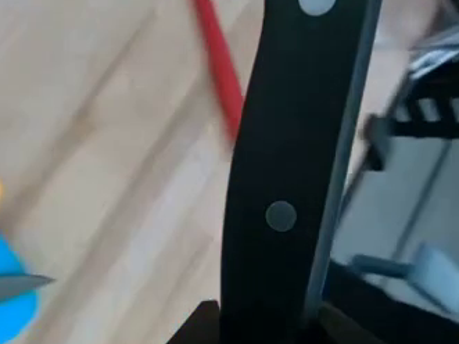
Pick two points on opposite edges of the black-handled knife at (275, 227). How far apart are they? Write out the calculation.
Real span ≈ 1.9 cm
Edge pixels: (225, 218), (332, 238)
Apparent span = √((332 − 225)² + (238 − 218)²) = 109 px
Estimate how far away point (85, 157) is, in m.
0.239
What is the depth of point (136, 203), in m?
0.265
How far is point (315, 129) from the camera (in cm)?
7.2
